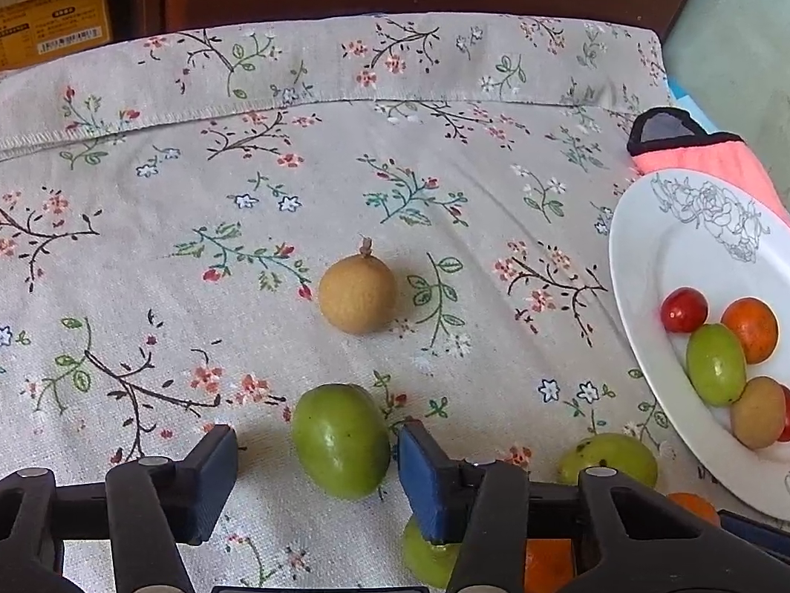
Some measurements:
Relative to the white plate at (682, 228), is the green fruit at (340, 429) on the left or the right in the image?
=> left
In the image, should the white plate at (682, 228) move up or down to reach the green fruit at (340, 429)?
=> down
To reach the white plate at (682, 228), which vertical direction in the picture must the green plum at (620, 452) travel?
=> up
